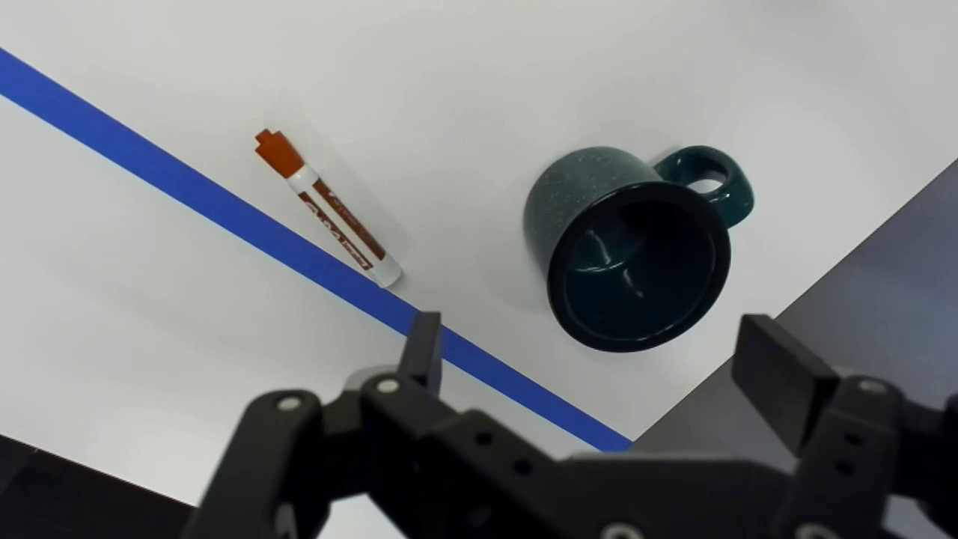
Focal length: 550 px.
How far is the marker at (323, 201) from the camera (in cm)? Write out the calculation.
True span ≈ 12.3 cm
Endpoints: (260, 131), (395, 282)
Apparent span = √((395 − 260)² + (282 − 131)²) = 203 px
Depth = focal length × true span ÷ apparent span = 550 × 12.3 ÷ 203 = 33.3 cm
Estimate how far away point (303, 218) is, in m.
0.349
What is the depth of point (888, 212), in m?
0.400
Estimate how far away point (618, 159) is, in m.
0.319
